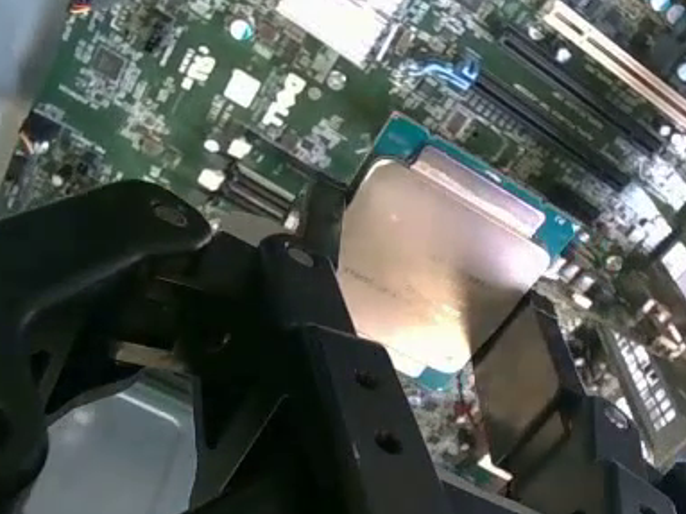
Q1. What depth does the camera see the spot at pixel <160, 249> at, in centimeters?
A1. 9.8 centimeters

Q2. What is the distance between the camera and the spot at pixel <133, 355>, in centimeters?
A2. 10.5 centimeters

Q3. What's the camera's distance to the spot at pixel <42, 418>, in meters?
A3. 0.068 meters

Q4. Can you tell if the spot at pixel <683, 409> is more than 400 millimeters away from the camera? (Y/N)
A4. N

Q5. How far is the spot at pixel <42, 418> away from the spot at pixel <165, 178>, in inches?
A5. 11.3 inches

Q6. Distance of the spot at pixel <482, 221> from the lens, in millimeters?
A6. 139 millimeters

